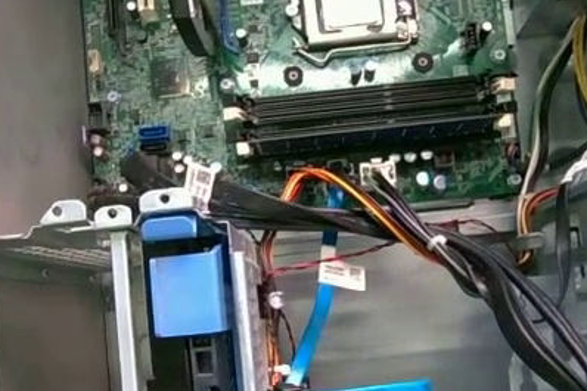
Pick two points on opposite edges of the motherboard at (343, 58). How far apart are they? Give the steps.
Physical span ≈ 24.3 cm
Opposite edges: (87, 58), (512, 58)
Span in the image = 512 - 87 = 425 px
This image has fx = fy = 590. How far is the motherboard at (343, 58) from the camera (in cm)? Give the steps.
Distance = focal length * physical span / span in the image = 590 * 24.3 / 425 = 33.7 cm
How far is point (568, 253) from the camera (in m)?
0.26
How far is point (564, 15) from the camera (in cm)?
31.9
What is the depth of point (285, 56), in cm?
33.6
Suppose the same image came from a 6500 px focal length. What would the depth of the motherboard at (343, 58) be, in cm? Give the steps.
Distance = focal length * physical span / span in the image = 6500 * 24.3 / 425 = 371.6 cm
